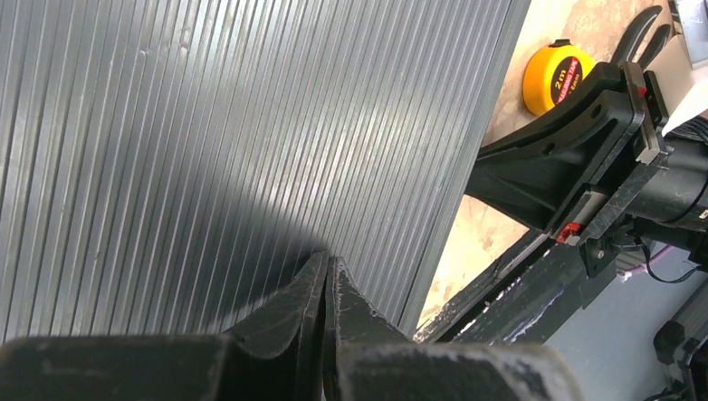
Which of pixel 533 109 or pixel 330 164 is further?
pixel 533 109

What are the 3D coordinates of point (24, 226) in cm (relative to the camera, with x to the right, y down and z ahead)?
(-8.8, 0.7, 10.1)

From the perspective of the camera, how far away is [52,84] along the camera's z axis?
95 millimetres

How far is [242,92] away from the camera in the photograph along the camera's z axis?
0.389ft

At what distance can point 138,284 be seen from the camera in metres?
0.120

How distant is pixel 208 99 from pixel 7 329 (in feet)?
0.280

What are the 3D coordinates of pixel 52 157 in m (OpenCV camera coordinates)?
(-0.079, -0.011, 0.100)

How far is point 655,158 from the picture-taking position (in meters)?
0.192

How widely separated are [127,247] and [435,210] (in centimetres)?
11.7

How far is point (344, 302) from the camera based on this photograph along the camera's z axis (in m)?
0.094

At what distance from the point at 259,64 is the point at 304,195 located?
0.046 m

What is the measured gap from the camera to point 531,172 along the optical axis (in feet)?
0.837

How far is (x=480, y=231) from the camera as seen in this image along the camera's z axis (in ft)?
1.129

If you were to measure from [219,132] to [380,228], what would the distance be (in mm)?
73

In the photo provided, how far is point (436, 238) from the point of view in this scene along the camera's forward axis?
0.175 metres

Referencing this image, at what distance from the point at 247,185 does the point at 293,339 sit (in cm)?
6.8

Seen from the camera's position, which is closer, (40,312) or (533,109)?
(40,312)

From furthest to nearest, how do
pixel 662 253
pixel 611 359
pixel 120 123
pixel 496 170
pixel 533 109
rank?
pixel 611 359
pixel 662 253
pixel 533 109
pixel 496 170
pixel 120 123

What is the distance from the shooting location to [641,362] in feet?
1.995

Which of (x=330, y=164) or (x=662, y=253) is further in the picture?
(x=662, y=253)

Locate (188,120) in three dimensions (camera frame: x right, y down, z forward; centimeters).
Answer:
(-4.9, -2.3, 11.4)

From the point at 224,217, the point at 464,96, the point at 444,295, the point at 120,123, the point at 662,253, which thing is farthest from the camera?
the point at 662,253

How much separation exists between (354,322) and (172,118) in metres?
0.078
